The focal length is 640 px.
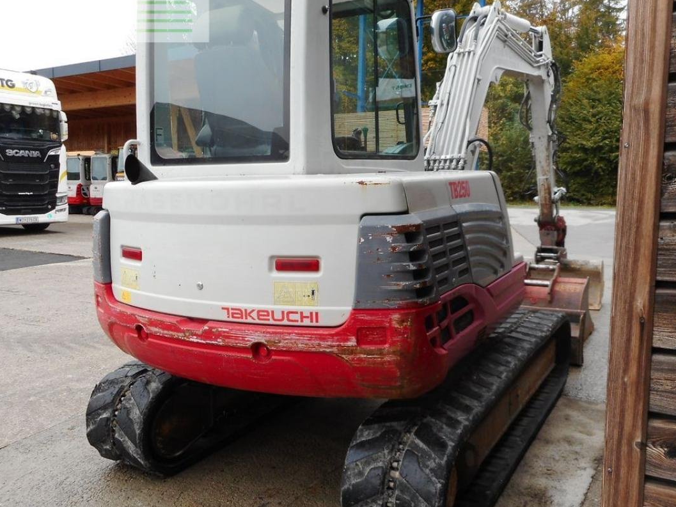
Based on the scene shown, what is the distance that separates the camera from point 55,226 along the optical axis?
1741 centimetres

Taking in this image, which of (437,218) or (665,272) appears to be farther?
(437,218)

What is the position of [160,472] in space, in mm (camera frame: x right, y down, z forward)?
(-923, 1139, 3329)

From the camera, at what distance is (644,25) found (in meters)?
1.82

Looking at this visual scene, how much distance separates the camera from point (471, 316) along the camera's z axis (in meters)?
3.02

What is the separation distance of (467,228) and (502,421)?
1.12 m

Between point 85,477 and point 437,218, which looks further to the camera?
point 85,477

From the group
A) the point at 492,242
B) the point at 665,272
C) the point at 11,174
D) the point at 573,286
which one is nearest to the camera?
the point at 665,272

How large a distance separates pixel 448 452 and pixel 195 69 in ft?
6.79

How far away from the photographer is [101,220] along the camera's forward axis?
319cm

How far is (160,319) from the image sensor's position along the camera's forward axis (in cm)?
286

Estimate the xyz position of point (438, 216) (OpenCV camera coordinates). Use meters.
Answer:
(0.42, -0.15, 2.66)

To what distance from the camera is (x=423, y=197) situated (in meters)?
2.62

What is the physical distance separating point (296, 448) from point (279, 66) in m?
2.15

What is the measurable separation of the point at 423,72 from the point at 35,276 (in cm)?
1498

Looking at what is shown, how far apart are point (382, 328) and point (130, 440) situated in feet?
5.30

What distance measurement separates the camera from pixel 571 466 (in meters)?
3.40

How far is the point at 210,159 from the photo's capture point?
9.84 feet

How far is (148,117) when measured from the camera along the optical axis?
3.23 metres

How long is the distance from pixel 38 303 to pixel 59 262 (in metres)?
3.31

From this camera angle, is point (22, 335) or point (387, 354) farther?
point (22, 335)

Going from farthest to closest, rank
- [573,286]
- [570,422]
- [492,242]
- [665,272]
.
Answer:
[573,286] > [570,422] > [492,242] > [665,272]

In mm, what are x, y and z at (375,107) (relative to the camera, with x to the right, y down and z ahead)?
(188, -727, 3186)
